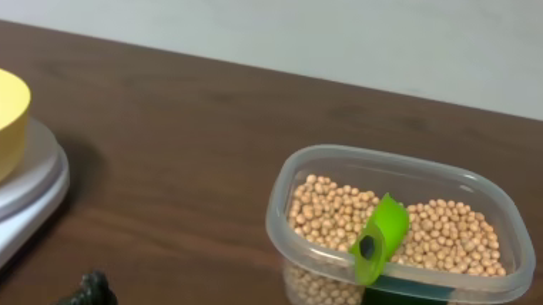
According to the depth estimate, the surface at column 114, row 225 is 35 centimetres from the camera.
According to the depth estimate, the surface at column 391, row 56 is 59 centimetres from the camera.
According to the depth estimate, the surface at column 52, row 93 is 50 centimetres from the camera.
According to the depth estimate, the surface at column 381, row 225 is 27 centimetres from the camera.
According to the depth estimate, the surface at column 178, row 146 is 44 centimetres from the camera.
